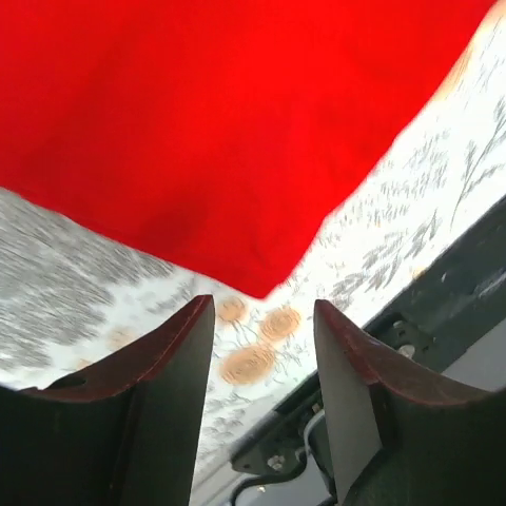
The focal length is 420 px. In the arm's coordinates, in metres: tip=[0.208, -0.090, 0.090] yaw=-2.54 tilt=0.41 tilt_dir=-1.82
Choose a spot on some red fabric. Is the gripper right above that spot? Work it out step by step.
Red fabric: pixel (197, 131)
Spot straight below the gripper: (218, 211)
Error right in the picture ~ -0.006 m
Error up in the picture ~ 0.041 m
Picture right, in the arm's axes = (cos(yaw), sin(yaw)) = (cos(-2.54), sin(-2.54)) = (-0.824, -0.566)
Picture up, in the arm's axes = (-sin(yaw), cos(yaw)) = (0.566, -0.824)
Move = error right * picture right + error up * picture up = -0.006 * (-0.824, -0.566) + 0.041 * (0.566, -0.824) = (0.028, -0.030) m
Target = tip + move = (0.208, -0.090) + (0.028, -0.030) = (0.236, -0.120) m
Distance to move = sqrt(0.028**2 + (-0.030)**2) = 0.041 m
Lined up (within 0.02 m)? 0.041 >= 0.02, so no
